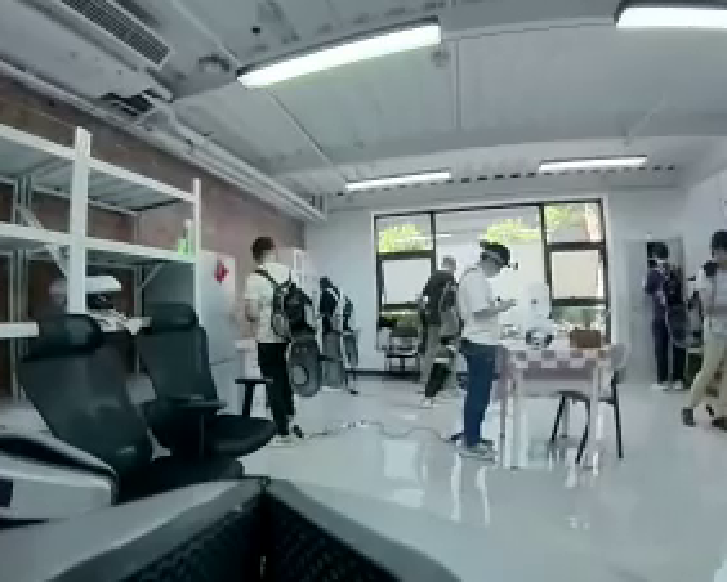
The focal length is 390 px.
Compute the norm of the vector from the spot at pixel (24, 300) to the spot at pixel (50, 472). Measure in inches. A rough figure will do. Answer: Roughly 89 in.
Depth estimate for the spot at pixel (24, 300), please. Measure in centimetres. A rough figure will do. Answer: Roughly 167 cm.
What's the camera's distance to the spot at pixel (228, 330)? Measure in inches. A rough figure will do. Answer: Roughly 114 in.
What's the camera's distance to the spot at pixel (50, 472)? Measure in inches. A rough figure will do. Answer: Roughly 7 in.
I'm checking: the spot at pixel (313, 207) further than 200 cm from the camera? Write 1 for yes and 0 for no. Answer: 1
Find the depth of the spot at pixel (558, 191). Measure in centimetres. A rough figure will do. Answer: Roughly 524 cm.
